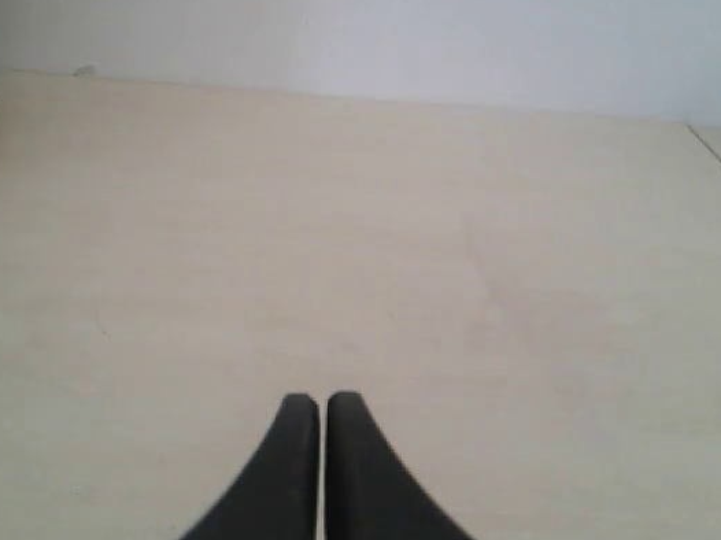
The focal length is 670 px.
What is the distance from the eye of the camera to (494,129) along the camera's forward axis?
622 mm

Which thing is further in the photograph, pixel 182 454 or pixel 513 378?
pixel 513 378

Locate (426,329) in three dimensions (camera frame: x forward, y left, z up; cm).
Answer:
(38.6, -3.8, -3.4)

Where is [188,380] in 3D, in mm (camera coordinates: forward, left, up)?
(334, 86, -55)

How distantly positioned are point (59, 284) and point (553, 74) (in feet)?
1.588

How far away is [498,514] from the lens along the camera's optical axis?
0.294 m

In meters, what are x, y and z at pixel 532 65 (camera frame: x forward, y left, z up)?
(0.643, -0.161, 0.192)

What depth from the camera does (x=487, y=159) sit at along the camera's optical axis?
1.874 feet

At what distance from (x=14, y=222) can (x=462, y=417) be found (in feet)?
0.999

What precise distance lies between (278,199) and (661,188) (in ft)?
1.018

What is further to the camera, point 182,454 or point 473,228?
point 473,228

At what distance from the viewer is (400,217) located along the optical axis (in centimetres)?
48.2

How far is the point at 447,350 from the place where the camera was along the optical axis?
14.68 inches

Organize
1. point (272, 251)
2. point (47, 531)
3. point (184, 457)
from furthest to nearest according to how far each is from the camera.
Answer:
1. point (272, 251)
2. point (184, 457)
3. point (47, 531)

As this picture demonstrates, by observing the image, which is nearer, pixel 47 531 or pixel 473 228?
pixel 47 531

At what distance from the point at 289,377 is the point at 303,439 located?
9.84 inches

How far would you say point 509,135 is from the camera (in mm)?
617

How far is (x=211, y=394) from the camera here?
1.076 feet

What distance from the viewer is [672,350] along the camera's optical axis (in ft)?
1.299

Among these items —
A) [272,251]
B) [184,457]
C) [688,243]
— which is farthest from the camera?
[688,243]

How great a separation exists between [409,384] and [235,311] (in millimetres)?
107

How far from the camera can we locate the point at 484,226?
483 mm

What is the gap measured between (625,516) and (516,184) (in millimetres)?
295
